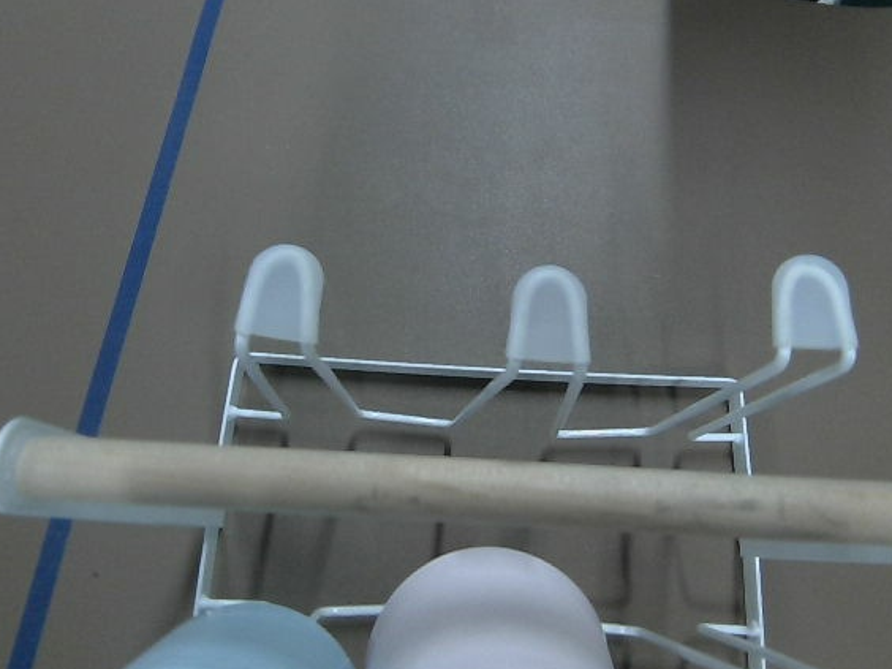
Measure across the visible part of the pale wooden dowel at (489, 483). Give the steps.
Real size ≈ 1.2 cm
Edge pixels: (488, 521), (491, 461)
Apparent size = √((491 - 488)² + (521 - 461)²) = 60 px
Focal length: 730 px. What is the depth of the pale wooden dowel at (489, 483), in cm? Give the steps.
Depth = focal length · real size / apparent size = 730 · 1.2 / 60 = 14.6 cm
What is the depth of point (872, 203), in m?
0.38
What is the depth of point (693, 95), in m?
0.39
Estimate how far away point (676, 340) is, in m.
0.35
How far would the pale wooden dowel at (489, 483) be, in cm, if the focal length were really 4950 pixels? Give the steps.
Depth = focal length · real size / apparent size = 4950 · 1.2 / 60 = 99.0 cm
